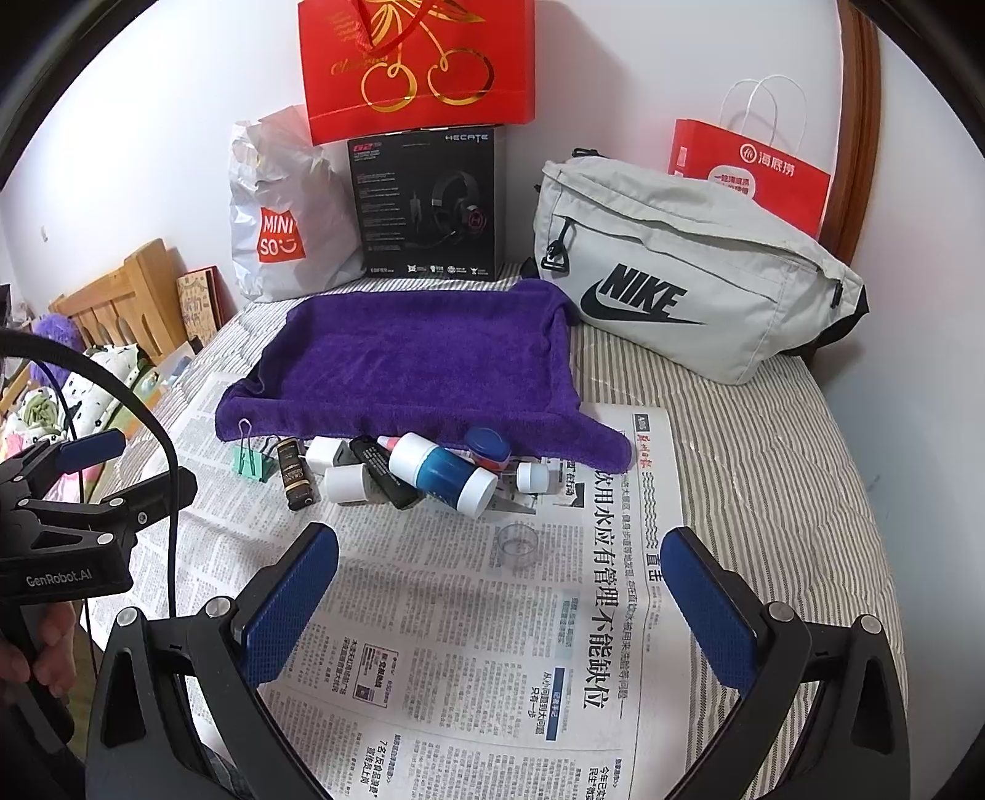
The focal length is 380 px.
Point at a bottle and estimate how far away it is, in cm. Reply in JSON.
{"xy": [418, 462], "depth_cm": 26.3}
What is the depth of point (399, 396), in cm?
35.9
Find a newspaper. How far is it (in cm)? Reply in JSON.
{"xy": [442, 671], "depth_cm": 19.2}
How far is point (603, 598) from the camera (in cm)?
22.1
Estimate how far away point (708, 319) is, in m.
0.341
